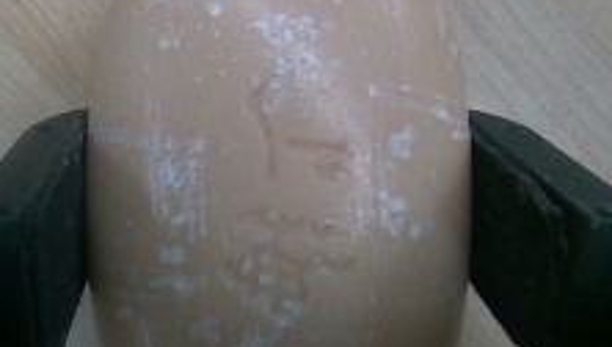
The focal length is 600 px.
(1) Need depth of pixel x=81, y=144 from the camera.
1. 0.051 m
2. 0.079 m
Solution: 2
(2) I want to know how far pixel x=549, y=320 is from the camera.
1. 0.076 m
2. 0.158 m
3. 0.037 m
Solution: 1
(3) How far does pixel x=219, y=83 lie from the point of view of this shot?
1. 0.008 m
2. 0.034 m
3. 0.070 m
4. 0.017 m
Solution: 3
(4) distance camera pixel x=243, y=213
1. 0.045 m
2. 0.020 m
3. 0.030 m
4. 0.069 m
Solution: 4
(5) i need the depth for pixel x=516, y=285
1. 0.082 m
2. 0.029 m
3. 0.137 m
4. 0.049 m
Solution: 1
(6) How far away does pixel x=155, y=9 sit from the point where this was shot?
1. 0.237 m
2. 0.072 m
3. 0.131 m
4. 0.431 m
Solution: 2
